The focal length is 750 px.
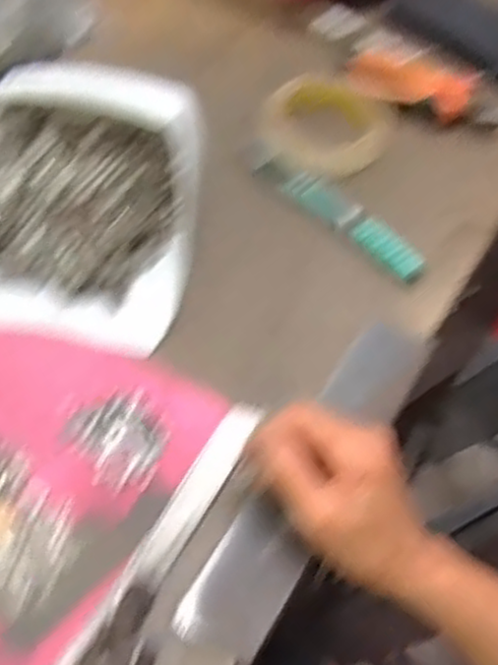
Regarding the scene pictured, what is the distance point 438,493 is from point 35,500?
933 mm

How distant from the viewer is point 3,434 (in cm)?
44.2

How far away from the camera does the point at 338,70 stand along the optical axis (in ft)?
2.212

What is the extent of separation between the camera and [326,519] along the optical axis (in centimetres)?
39.2

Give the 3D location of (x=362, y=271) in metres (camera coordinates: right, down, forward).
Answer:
(0.083, -0.044, 0.551)

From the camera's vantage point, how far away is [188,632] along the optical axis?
393 millimetres

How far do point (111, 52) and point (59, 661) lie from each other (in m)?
0.528

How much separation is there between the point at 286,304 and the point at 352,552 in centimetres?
19.5

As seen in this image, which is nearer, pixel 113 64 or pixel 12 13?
pixel 12 13

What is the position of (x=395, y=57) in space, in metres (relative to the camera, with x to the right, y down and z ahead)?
(0.125, -0.235, 0.662)

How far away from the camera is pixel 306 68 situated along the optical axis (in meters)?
0.683

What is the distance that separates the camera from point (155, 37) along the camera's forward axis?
0.703m

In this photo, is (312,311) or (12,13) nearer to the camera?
(312,311)

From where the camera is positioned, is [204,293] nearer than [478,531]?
Yes

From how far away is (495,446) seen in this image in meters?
1.089

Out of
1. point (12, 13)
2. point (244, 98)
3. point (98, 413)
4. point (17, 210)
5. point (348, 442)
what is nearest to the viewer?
point (348, 442)

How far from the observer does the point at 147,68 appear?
684mm

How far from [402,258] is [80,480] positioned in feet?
0.908

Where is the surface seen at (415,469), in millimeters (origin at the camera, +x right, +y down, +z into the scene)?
(265, 218, 1176)

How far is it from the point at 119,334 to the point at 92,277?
0.044 meters

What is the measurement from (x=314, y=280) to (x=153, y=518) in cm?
21.5

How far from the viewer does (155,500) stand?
1.401 ft

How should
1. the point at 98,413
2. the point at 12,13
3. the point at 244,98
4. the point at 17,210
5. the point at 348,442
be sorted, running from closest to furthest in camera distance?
1. the point at 348,442
2. the point at 98,413
3. the point at 17,210
4. the point at 12,13
5. the point at 244,98
